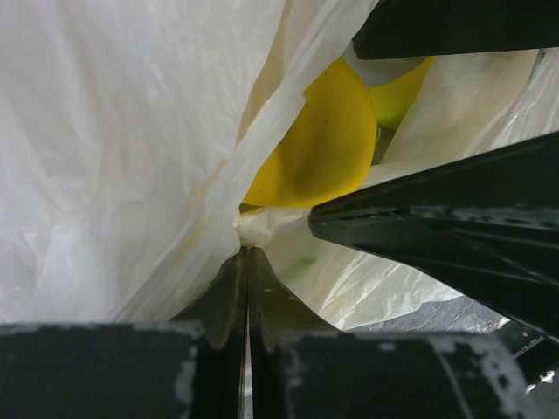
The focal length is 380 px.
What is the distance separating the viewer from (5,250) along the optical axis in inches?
5.02

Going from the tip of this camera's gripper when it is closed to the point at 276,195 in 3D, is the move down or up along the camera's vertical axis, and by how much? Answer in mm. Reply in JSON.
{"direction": "up", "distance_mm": 23}

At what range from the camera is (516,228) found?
0.069 metres

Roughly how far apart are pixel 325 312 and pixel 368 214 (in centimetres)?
7.1

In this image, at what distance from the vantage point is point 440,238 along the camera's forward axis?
8.5 centimetres

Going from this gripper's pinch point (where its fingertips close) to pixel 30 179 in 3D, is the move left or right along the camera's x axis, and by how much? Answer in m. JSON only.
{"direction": "left", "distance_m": 0.075}

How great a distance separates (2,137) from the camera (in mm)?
124

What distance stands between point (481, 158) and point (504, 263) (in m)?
0.027

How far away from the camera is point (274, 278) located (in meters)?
0.111

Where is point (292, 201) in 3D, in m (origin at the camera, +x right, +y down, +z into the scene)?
(0.004, -0.003, 0.123)

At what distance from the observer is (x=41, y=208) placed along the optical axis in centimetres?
12.7

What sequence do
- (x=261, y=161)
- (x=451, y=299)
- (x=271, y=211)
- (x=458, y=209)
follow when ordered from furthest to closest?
(x=451, y=299)
(x=271, y=211)
(x=261, y=161)
(x=458, y=209)

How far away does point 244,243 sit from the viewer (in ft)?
0.474

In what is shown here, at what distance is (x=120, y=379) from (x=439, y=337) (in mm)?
27

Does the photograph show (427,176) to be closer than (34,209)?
Yes

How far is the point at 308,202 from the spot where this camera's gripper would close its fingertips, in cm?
3.8

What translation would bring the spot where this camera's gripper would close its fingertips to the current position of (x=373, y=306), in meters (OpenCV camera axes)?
(0.049, 0.020, 0.004)

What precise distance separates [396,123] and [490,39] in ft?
0.139

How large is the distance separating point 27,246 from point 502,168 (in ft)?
0.470

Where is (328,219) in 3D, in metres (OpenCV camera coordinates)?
(0.012, 0.003, 0.098)

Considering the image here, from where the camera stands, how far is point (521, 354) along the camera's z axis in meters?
0.200

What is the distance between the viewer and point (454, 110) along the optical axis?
150 millimetres

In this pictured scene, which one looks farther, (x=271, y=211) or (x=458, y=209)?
(x=271, y=211)

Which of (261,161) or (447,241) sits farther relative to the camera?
(261,161)

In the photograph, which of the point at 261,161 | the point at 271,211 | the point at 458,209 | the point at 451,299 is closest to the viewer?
the point at 458,209

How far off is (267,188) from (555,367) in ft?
0.610

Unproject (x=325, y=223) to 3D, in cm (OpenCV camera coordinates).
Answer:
(1.2, 0.3, 9.9)
